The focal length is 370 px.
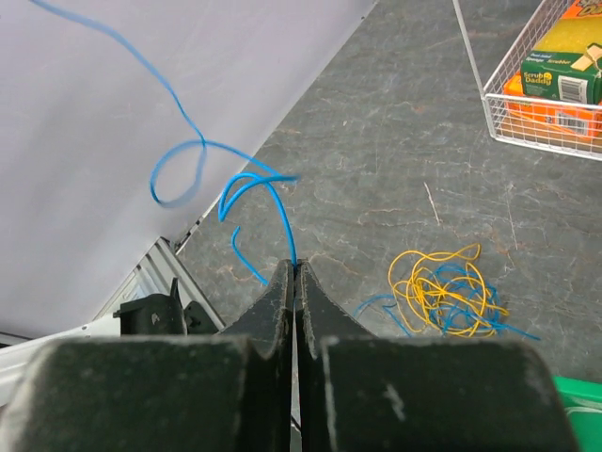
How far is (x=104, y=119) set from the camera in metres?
0.610

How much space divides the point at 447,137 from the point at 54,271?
2.308ft

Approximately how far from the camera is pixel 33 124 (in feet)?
1.823

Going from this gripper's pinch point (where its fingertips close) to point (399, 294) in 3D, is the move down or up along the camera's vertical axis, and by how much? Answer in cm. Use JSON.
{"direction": "down", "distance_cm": 6.2}

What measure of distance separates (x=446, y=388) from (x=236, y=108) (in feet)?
2.509

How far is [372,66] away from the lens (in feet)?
2.142

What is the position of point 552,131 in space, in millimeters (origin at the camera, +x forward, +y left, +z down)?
(398, -277, -104)

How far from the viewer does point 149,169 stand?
2.262ft

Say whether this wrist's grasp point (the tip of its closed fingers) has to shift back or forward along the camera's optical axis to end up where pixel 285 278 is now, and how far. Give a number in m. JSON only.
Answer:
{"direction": "back", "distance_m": 0.025}

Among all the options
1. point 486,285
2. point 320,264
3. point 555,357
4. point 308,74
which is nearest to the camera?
point 555,357

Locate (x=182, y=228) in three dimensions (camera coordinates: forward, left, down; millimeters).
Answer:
(783, 250, 4)

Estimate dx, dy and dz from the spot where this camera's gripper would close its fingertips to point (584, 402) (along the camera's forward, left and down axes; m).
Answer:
(0.143, -0.231, 0.123)

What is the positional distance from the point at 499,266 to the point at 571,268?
63 mm

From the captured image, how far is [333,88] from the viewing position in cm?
68.3

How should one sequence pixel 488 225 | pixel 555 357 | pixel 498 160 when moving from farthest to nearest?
pixel 498 160
pixel 488 225
pixel 555 357

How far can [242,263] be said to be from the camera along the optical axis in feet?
1.969

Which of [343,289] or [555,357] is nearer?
[555,357]

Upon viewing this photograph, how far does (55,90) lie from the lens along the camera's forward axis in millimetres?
555

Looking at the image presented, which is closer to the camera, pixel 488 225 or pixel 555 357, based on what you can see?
pixel 555 357

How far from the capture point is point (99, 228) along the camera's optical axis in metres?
0.683

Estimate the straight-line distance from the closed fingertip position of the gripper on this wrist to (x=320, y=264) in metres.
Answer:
0.368

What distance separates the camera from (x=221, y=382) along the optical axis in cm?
3.2

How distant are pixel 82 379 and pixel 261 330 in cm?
5.3

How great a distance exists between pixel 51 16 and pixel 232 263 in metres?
0.442

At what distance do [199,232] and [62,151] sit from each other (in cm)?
26.1

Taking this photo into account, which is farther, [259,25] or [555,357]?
[259,25]

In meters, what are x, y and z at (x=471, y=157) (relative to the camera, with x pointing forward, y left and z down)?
(0.464, -0.219, -0.087)
